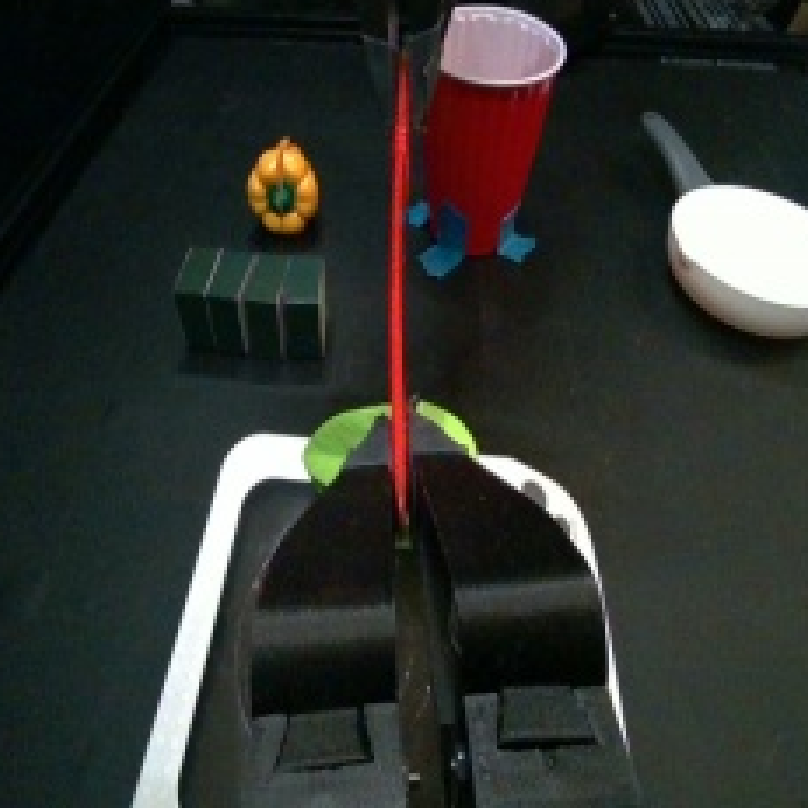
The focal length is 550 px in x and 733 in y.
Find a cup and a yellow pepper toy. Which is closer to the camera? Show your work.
Cup: pixel (487, 110), depth ≈ 34.4 cm
Yellow pepper toy: pixel (285, 187), depth ≈ 40.4 cm
Comparison: 34.4 < 40.4
Closer: cup
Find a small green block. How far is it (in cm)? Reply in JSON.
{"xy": [306, 281], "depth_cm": 33.7}
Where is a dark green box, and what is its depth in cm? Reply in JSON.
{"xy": [229, 278], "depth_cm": 33.9}
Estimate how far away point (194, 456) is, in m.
0.311
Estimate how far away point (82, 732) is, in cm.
23.4
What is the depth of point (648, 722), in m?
0.234
